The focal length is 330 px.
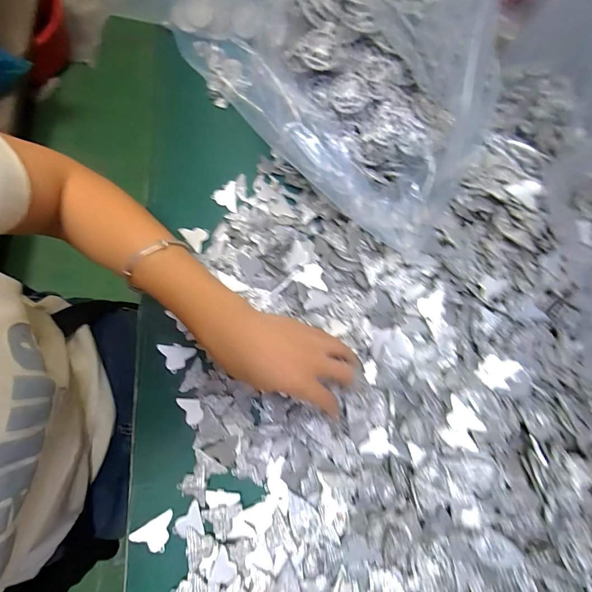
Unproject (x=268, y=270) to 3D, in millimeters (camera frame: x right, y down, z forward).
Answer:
(-30, -27, 356)

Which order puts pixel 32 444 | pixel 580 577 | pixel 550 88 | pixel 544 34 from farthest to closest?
pixel 550 88, pixel 544 34, pixel 580 577, pixel 32 444

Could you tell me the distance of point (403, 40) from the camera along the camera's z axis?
1.009 feet

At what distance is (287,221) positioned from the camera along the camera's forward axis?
1.258 ft

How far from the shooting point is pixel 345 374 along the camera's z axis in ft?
0.946

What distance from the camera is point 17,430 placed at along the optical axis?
0.200 meters

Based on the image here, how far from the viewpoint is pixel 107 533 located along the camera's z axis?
403 millimetres

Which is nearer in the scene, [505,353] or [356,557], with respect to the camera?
[356,557]

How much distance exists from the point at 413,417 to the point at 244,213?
289mm

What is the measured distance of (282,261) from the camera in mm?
358

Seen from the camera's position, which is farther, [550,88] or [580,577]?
[550,88]

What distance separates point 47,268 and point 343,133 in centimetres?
40.8

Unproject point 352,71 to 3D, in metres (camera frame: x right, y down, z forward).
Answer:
(0.054, -0.213, 0.313)

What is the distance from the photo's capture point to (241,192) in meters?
0.397

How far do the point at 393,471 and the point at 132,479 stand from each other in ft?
0.813

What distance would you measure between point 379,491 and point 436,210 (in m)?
0.291

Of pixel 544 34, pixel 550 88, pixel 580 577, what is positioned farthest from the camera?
pixel 550 88

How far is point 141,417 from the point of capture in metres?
0.325

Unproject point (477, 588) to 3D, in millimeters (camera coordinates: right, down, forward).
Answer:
(165, 267, 301)

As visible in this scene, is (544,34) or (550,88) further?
(550,88)

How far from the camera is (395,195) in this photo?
35.2 centimetres

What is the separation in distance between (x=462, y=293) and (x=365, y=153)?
0.179m

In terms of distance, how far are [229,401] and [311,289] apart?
0.462 feet
